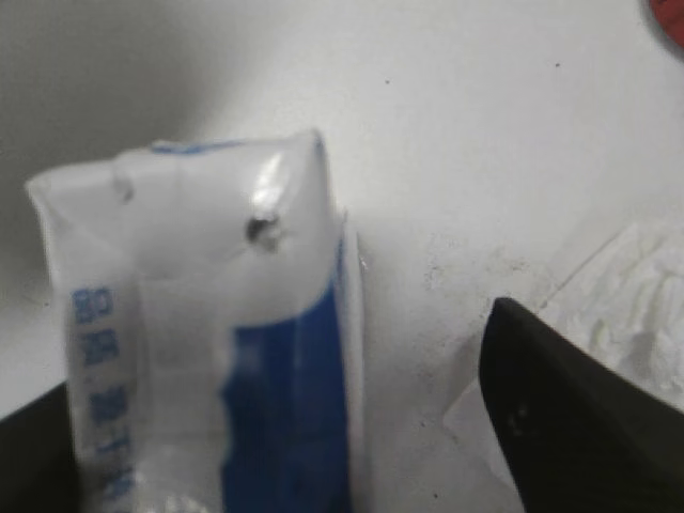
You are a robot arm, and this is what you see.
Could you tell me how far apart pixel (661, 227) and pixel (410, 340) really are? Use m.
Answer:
0.080 m
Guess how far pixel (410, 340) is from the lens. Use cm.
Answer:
15.9 cm
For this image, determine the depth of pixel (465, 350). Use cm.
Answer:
15.9 cm
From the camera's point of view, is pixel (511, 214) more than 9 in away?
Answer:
nope
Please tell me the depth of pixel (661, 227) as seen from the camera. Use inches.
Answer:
6.1 in
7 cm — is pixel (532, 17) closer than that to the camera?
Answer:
nope
